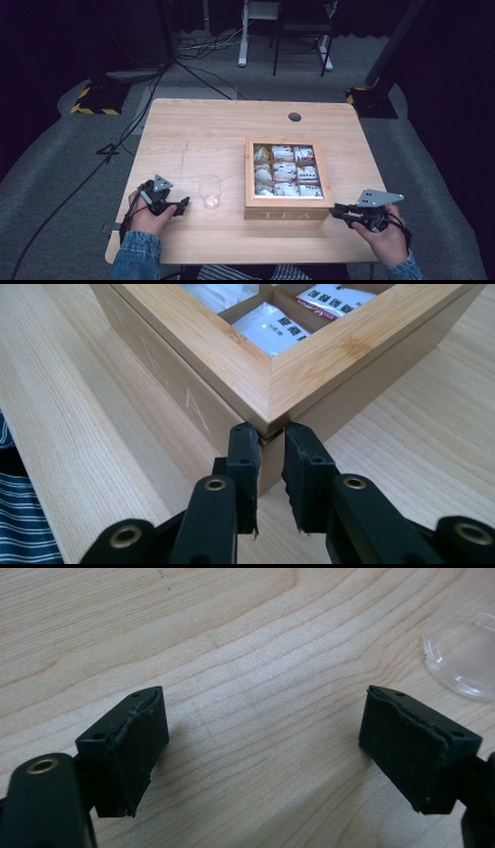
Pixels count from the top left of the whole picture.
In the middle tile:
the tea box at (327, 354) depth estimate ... 9.9cm
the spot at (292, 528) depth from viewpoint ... 15.5cm
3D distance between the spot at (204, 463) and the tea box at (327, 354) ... 11.4cm
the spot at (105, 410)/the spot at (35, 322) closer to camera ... the spot at (105, 410)
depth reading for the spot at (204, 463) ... 17.8cm
